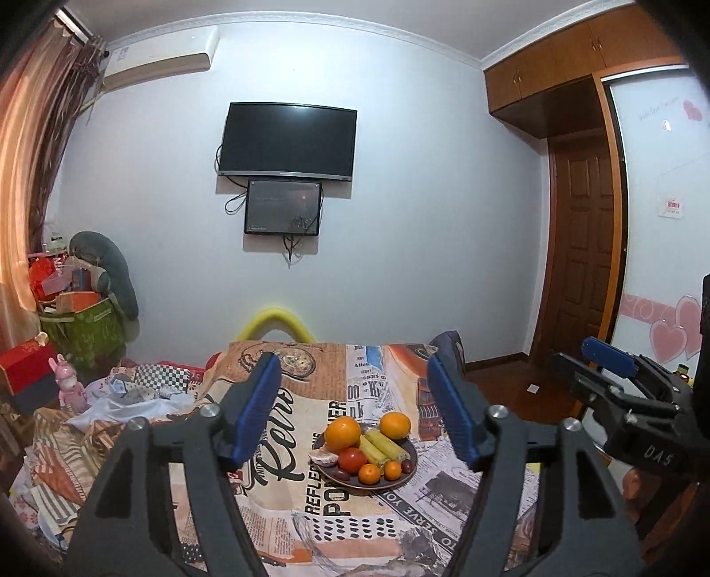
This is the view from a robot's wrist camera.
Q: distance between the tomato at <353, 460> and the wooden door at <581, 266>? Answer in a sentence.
The distance of the tomato at <353, 460> from the wooden door at <581, 266> is about 2.11 m.
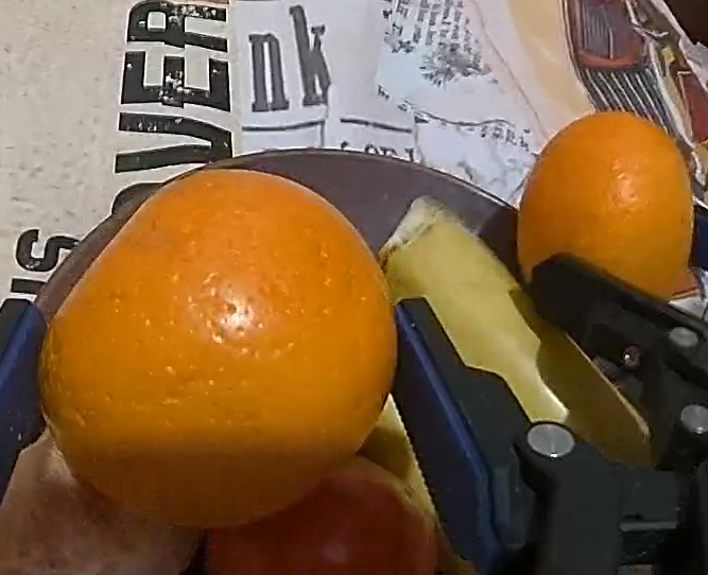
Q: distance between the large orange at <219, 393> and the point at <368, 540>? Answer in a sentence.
The distance of the large orange at <219, 393> from the point at <368, 540> is about 0.05 m.
